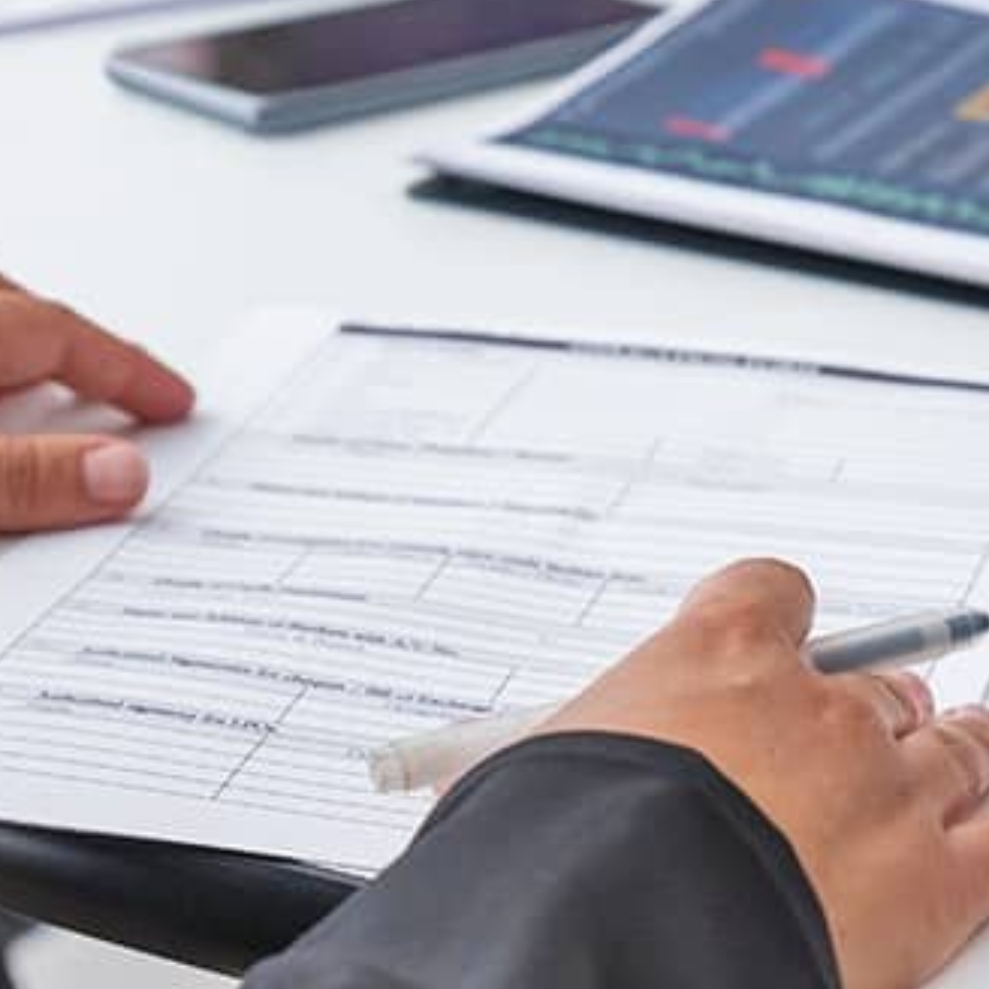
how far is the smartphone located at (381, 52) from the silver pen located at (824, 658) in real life Close to 42.3 centimetres.
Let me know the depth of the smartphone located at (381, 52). It's roughly 135.1 centimetres from the lens.
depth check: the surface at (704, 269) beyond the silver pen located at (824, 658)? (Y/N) Y
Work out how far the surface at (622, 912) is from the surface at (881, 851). Straight line: 6.2 centimetres.
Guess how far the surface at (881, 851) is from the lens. I'd say 92.4 centimetres.
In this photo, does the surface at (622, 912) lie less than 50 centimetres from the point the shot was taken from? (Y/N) N
